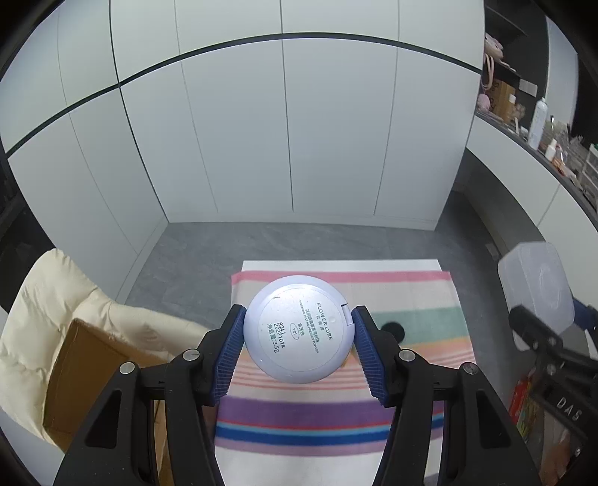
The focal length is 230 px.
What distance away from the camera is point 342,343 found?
101 mm

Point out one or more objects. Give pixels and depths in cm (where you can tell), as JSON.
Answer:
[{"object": "round pale lilac powder compact", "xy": [296, 329], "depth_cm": 10.5}, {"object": "striped cloth", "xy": [336, 411], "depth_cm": 34.8}, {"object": "cream padded seat", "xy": [45, 306]}, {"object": "brown cardboard box", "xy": [86, 378]}]

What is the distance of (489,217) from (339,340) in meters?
1.886

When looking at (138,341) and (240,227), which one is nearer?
(138,341)

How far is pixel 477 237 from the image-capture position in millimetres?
1253

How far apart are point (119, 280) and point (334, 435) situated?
125.3 centimetres

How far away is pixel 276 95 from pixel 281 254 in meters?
0.791

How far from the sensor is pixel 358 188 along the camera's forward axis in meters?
1.150

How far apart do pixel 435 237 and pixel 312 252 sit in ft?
2.612

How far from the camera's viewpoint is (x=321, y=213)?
1298 millimetres

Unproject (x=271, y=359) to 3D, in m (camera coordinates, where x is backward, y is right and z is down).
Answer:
(-0.100, -0.012, 0.050)

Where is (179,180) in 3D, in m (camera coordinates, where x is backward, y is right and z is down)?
(-1.183, -0.698, -0.430)

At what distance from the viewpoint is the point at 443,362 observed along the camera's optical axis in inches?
15.19

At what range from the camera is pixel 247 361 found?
41.8 centimetres

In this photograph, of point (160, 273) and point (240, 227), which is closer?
point (160, 273)

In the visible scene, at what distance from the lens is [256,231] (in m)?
1.338

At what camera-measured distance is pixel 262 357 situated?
4.02 inches
